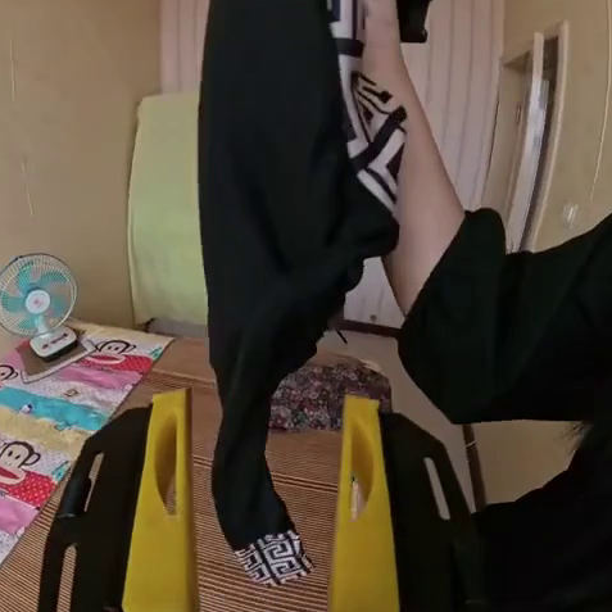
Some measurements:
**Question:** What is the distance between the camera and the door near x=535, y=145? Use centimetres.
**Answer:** Approximately 148.7 centimetres

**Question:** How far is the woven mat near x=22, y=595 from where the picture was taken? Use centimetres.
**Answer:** Approximately 46.8 centimetres

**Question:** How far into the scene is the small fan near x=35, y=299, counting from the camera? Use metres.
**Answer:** Approximately 1.231 metres

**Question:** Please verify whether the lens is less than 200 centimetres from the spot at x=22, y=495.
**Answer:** Yes

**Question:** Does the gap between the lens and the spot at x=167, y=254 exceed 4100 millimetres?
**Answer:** No

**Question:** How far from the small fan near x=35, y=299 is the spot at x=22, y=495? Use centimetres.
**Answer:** Approximately 81.8 centimetres

